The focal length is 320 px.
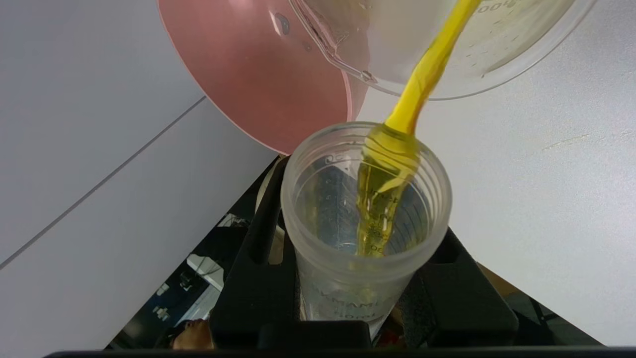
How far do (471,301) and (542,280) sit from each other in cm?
30.8

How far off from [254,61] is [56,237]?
0.265 meters

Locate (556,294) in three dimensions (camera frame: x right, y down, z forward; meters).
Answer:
(0.235, 0.114, 0.308)

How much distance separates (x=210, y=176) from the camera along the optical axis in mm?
535

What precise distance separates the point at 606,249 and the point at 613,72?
14.8 centimetres

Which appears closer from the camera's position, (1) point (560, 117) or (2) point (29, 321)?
(1) point (560, 117)

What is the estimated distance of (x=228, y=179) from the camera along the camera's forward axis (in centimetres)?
60.6

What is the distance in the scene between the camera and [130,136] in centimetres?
33.0

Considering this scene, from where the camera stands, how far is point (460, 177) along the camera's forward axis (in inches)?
10.67

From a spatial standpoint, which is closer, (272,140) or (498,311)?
(498,311)

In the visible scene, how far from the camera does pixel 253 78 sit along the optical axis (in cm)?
26.2

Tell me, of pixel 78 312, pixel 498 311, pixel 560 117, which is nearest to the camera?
pixel 498 311

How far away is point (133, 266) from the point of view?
470 mm

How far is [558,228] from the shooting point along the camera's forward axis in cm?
24.8

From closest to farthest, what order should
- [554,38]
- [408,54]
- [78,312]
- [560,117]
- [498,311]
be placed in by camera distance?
[498,311]
[554,38]
[560,117]
[408,54]
[78,312]

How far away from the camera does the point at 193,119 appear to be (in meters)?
0.406

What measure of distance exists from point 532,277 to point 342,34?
0.321 m

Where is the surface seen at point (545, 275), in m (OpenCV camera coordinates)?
(0.215, 0.092, 0.296)

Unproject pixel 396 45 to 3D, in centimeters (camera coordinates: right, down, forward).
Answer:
(5.6, -8.9, 21.8)

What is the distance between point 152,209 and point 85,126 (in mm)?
183

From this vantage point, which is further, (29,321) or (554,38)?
(29,321)

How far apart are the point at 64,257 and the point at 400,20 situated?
397mm

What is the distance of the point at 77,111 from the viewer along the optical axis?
263mm
